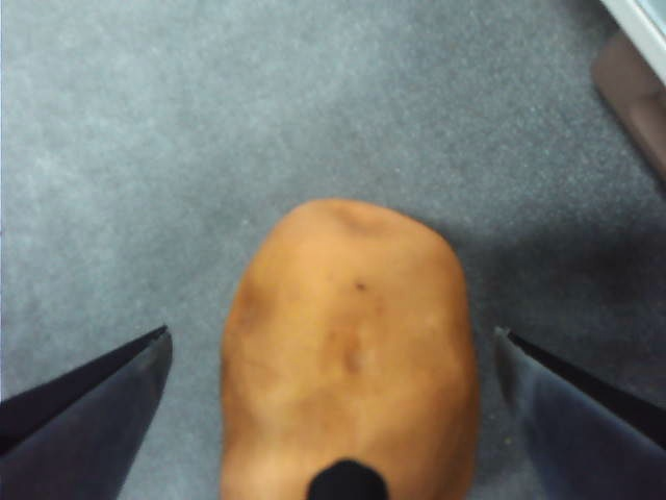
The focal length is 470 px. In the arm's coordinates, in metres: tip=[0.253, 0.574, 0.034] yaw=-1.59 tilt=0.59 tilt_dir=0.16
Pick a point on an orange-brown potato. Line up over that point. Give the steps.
Orange-brown potato: pixel (348, 349)
Going straight down, the gripper lands at: (340, 339)
Error right in the image ≈ 0.006 m
Error up in the image ≈ -0.003 m
Image right, in the arm's axes = (cos(yaw), sin(yaw)) = (cos(-1.59), sin(-1.59)) = (-0.019, -1.000)
Image up, in the arm's axes = (-sin(yaw), cos(yaw)) = (1.000, -0.019)
Move = error right · image right + error up · image up = 0.006 · (-0.019, -1.000) + (-0.003) · (1.000, -0.019) = (-0.003, -0.006) m
Target = tip + move = (0.253, 0.574) + (-0.003, -0.006) = (0.250, 0.568) m
Length of the move = √((-0.003)² + (-0.006)²) = 0.007 m
Lined up before the move (within 0.02 m)? 0.007 < 0.02, so yes
